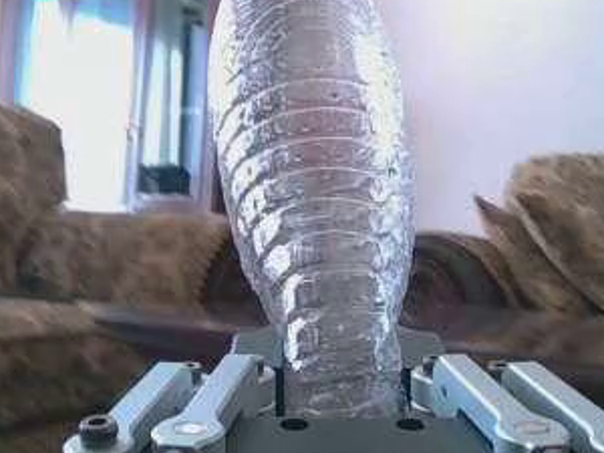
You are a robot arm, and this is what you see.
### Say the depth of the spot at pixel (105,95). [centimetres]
I'd estimate 351.7 cm.

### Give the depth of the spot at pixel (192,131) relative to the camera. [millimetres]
Depth: 3183 mm.

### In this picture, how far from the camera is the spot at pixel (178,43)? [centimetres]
That's 326.7 cm.

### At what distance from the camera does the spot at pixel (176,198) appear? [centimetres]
That's 317.6 cm.

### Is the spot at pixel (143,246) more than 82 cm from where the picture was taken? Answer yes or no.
yes

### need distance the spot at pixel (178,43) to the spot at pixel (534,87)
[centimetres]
Estimated: 145.9 cm.

